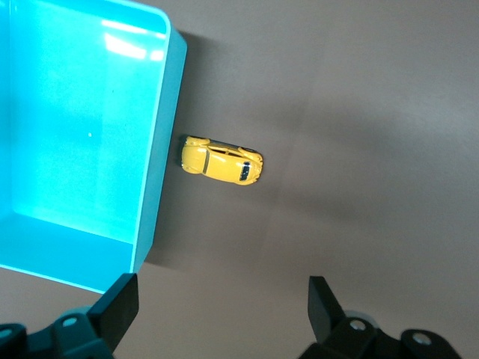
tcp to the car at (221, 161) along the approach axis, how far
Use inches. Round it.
Estimated 8 inches.

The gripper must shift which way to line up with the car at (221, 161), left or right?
Left, judging by the image.

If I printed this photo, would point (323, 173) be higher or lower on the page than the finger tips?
Point (323, 173) is higher in the photo.

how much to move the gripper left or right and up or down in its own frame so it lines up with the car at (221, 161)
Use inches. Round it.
You'd move 1 inch left and 3 inches up.

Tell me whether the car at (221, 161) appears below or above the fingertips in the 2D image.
In the 2D image, the car at (221, 161) is above the fingertips.

